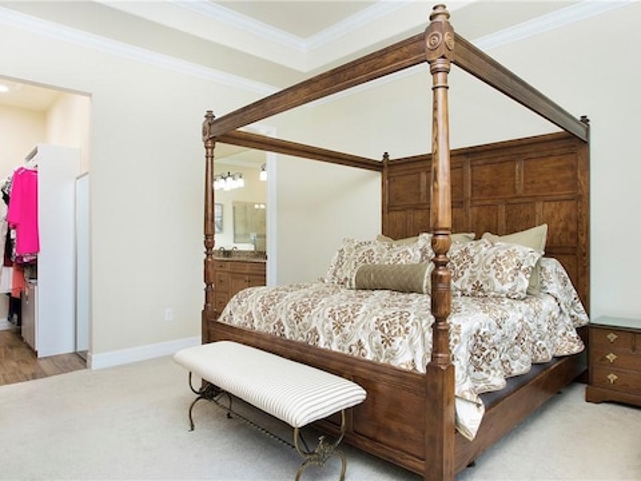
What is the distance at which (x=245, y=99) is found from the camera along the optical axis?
4769mm

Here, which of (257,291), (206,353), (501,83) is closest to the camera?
(501,83)

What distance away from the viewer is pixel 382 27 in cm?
384

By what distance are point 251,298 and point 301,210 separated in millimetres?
2527

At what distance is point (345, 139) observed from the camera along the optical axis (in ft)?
16.5

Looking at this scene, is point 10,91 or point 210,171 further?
point 10,91

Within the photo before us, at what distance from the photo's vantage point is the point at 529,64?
358cm

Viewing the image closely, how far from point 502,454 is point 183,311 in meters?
3.20

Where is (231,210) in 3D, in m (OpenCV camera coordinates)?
(-1.50, -0.51, 7.16)

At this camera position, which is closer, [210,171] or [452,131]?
[210,171]

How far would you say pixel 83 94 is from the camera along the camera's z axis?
3738mm

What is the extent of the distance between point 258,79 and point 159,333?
2.91 metres

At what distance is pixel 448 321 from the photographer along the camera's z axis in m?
1.91

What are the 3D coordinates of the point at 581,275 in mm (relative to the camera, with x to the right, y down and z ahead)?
(1994, 270, 3238)

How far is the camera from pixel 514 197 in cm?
357

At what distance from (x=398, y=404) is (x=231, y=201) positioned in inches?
228

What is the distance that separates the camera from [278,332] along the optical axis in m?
2.60

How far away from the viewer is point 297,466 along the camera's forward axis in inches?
83.1

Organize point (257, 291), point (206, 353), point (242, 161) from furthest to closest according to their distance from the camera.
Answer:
point (242, 161) > point (257, 291) > point (206, 353)

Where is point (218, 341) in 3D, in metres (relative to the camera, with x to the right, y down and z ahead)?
(-0.73, 0.72, 3.02)

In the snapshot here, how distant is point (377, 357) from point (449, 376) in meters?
0.39

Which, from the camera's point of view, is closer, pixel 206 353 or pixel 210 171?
pixel 206 353

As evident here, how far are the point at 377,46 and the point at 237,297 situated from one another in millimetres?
2627
